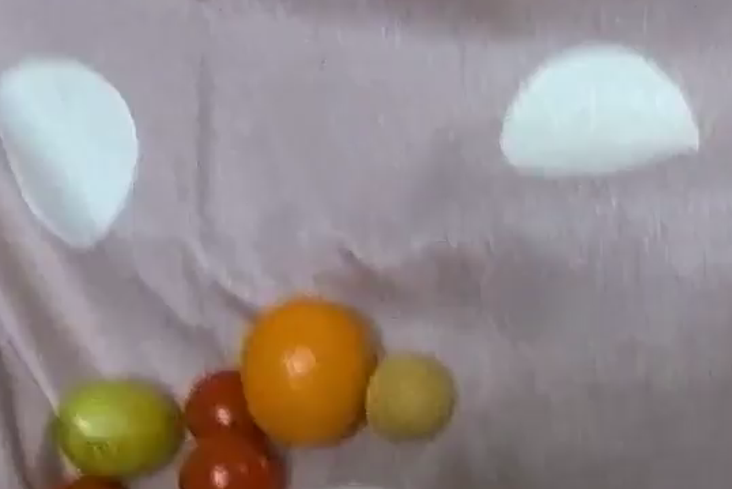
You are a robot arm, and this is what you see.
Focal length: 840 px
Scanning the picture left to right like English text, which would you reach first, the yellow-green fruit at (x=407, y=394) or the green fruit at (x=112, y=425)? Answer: the green fruit
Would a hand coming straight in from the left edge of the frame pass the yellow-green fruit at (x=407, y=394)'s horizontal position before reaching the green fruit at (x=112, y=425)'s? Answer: no
